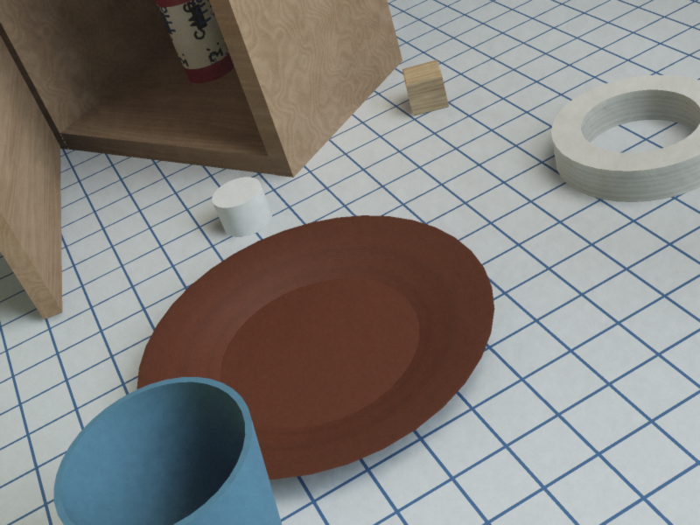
Which is further into the scene, the plate seen at (332,335) or the block seen at (425,87)?
My answer is the block.
Need depth of point (140,214) from the camera. Roughly is fine.
Point (140,214) sits about 726 millimeters away.
depth from camera for the cap seen at (242,206)
Roughly is fine.
I'd say 647 millimeters.
How much deeper does point (225,80) sit in the image than point (395,416)? Roughly is fine.
Estimated 364 millimeters.
Which is closest to the camera between point (657,21) and point (227,10)?
Point (227,10) is the nearer one.
